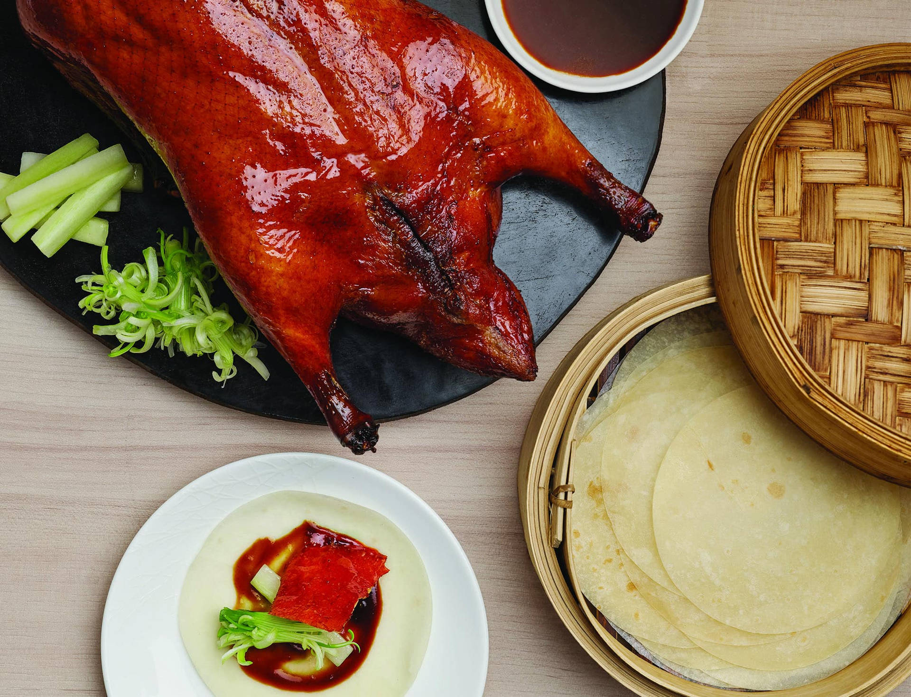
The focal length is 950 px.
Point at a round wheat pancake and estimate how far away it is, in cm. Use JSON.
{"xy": [768, 518], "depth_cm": 49.5}
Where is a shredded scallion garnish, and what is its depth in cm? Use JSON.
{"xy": [171, 307], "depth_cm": 48.5}
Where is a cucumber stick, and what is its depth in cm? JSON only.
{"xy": [68, 179], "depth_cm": 48.1}
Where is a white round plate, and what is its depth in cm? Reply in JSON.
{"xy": [240, 483], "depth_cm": 50.6}
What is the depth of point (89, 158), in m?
0.48
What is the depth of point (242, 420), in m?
0.52
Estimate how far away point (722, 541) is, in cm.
49.5
